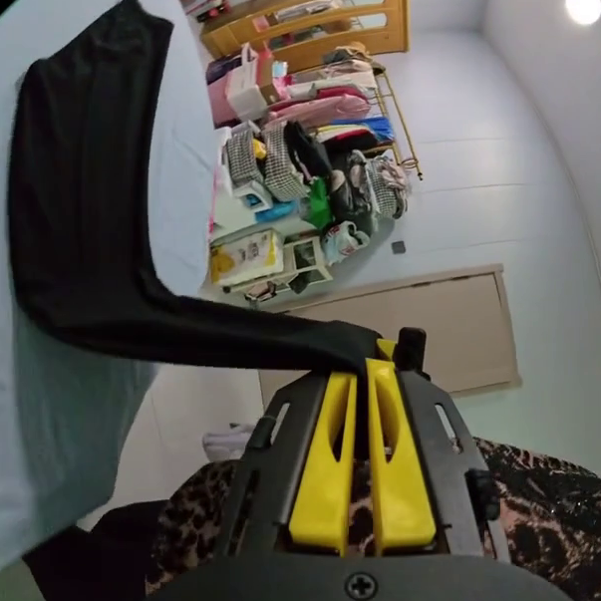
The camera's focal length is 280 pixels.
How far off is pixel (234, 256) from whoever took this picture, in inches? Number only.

79.3

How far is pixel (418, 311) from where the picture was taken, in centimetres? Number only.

203.5

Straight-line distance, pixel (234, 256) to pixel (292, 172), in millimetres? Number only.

716

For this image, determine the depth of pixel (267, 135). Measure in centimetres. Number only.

163.8

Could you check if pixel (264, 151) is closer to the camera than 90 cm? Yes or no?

No.

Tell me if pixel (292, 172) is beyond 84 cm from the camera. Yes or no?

Yes.

